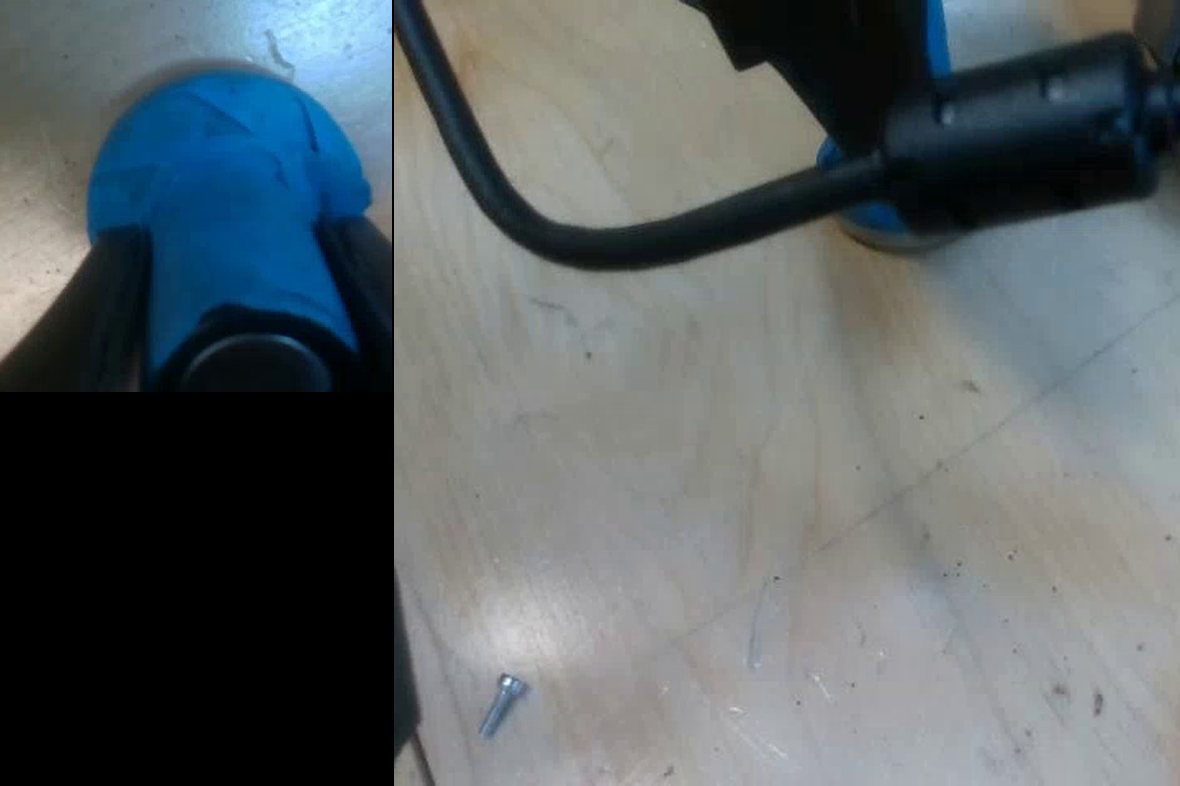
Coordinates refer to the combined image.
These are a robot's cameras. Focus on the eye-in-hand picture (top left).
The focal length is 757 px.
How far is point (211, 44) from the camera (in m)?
0.139
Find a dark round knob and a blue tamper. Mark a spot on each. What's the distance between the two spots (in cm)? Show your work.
Dark round knob: at (255, 365), depth: about 8.2 cm
Blue tamper: at (223, 166), depth: about 11.5 cm
Gap across the image: about 1.9 cm
Depth gap = 11.5 - 8.2 = 3.3 cm
Straight-line distance = sqrt(gap across the image^2 + depth gap^2) = sqrt(1.9^2 + 3.3^2) = 3.8 cm
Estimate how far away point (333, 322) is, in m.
0.085
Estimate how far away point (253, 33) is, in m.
0.139
